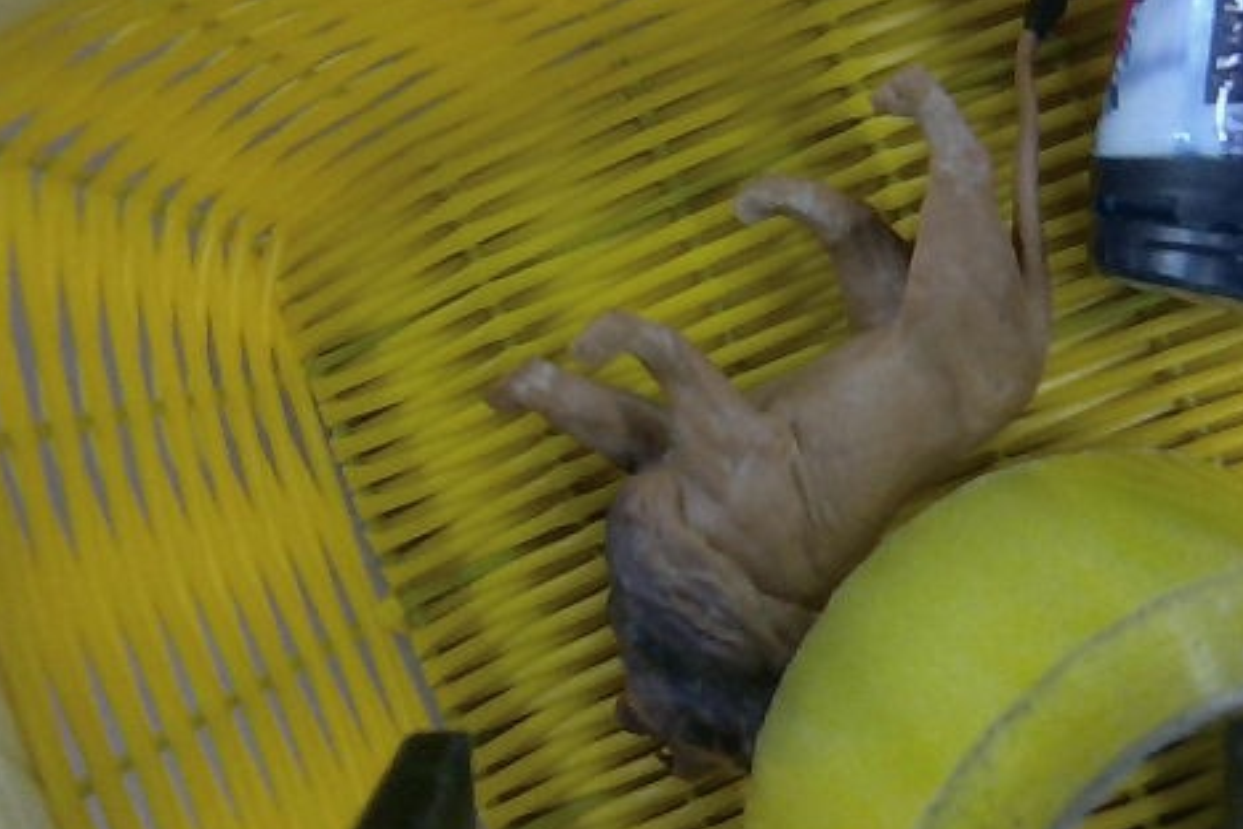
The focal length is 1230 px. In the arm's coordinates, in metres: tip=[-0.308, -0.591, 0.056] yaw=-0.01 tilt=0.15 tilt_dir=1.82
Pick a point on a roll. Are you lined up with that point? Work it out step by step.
Roll: at (1095, 604)
Going straight down, the gripper lands at: (840, 753)
Gap right in the picture ≈ 0.030 m
Gap up in the picture ≈ 0.022 m
Picture right, in the arm's axes = (cos(yaw), sin(yaw)) = (cos(-0.01), sin(-0.01)) = (1.000, -0.010)
Picture up, in the arm's axes = (-sin(yaw), cos(yaw)) = (0.010, 1.000)
Move = gap right · picture right + gap up · picture up = 0.030 · (1.000, -0.010) + 0.022 · (0.010, 1.000) = (0.030, 0.022) m
Goal = tip + move = (-0.308, -0.591) + (0.030, 0.022) = (-0.278, -0.569) m
Distance to move = √(0.030² + 0.022²) = 0.037 m
Lined up (within 0.02 m)? 0.037 ≥ 0.02, so no
